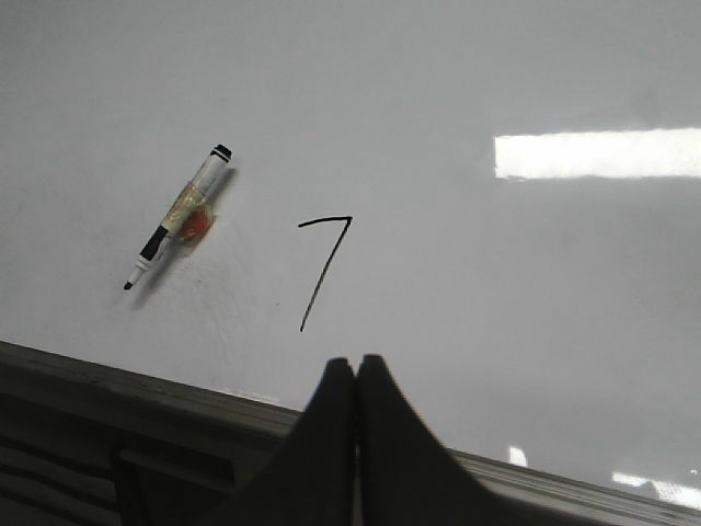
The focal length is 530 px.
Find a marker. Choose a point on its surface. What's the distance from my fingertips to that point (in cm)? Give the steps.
Where the fingertips would meet: at (357, 397), depth ≈ 11.7 cm
Marker: at (193, 196), depth ≈ 42.8 cm
Forward = object depth - fingertip depth = 42.8 - 11.7 = 31.1 cm
Right of the fingertips ≈ -12.9 cm
Down from the fingertips ≈ -7.6 cm
Total distance = √(forward² + right² + down²) = √(31.1² + (-12.9)² + (-7.6)²) = 34.5 cm
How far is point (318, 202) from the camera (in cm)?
41.1
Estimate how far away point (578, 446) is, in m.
0.293
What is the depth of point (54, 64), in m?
0.607
